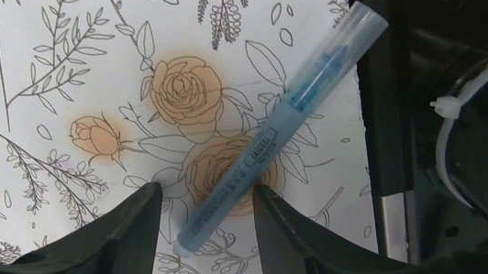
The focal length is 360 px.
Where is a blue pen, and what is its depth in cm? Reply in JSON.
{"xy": [326, 66], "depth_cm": 11.7}
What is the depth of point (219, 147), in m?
0.142
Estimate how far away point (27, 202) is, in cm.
15.5
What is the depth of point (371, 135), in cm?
14.2
